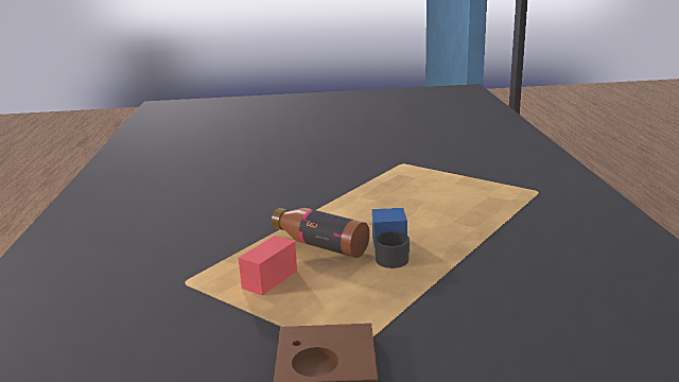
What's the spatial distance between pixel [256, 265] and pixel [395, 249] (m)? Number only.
0.178
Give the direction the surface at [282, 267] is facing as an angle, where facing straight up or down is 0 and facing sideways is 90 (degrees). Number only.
90
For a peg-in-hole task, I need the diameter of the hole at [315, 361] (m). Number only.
0.046
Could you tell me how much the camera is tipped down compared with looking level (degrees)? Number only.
22
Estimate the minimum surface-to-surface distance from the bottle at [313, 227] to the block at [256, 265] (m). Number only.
0.051
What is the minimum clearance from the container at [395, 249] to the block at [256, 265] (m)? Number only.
0.103
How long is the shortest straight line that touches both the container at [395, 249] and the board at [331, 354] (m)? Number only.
0.147
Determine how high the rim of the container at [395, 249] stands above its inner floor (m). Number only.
0.028
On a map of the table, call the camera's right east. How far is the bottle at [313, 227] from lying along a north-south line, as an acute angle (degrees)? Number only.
55
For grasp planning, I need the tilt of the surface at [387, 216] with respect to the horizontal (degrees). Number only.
2
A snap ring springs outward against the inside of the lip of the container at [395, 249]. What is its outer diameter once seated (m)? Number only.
0.041
